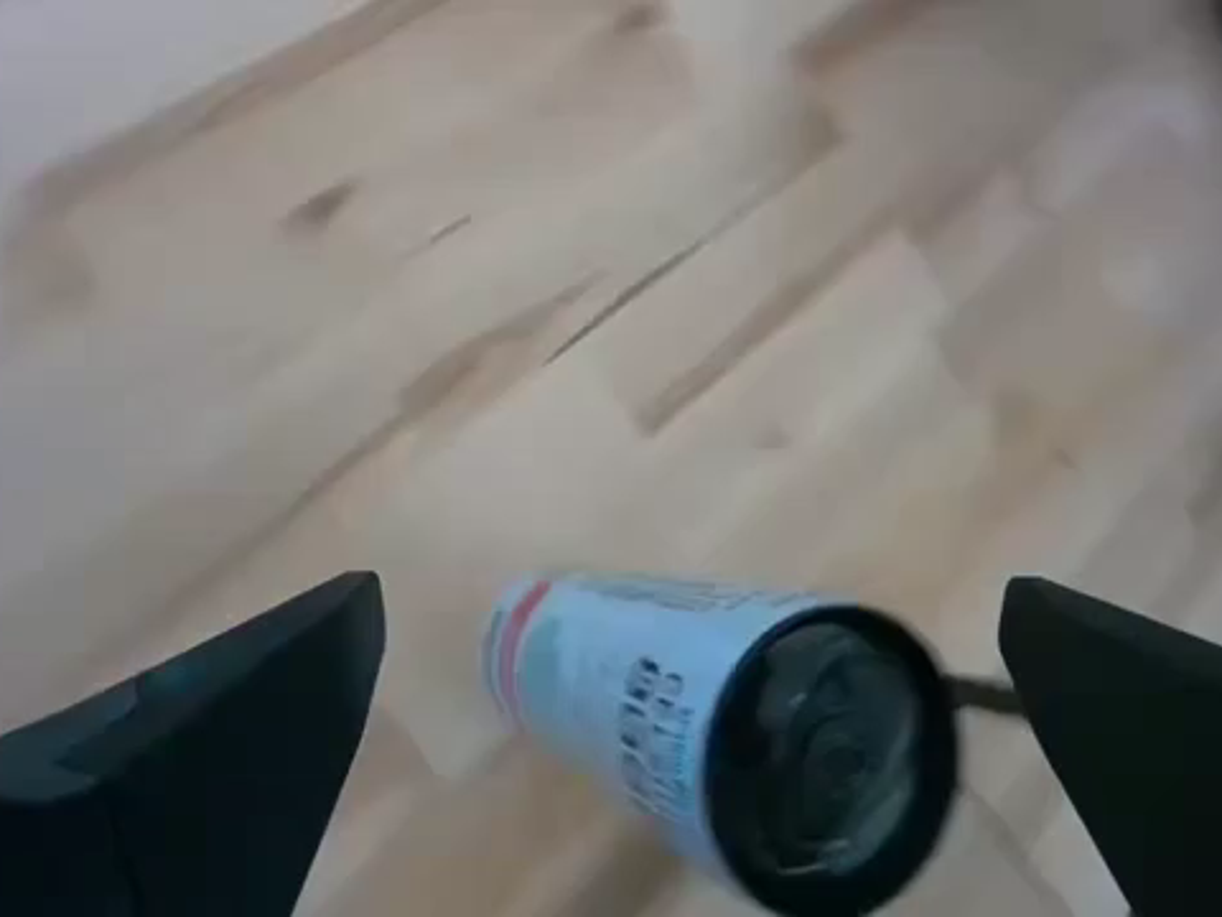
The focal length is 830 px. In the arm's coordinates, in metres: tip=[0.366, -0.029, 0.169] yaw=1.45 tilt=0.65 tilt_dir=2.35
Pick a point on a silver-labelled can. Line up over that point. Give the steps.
Silver-labelled can: pixel (747, 701)
Going straight down, the gripper lands at: (424, 598)
Error right in the picture ≈ 0.022 m
Error up in the picture ≈ -0.015 m
Picture right, in the arm's axes = (cos(yaw), sin(yaw)) = (cos(1.45), sin(1.45)) = (0.121, 0.993)
Picture up, in the arm's axes = (-sin(yaw), cos(yaw)) = (-0.993, 0.121)
Move = error right × picture right + error up × picture up = 0.022 × (0.121, 0.993) + (-0.015) × (-0.993, 0.121) = (0.018, 0.020) m
Target = tip + move = (0.366, -0.029) + (0.018, 0.020) = (0.384, -0.009) m
Distance to move = √(0.018² + 0.020²) = 0.027 m
Lined up before moving (within 0.02 m)? 0.027 ≥ 0.02, so no
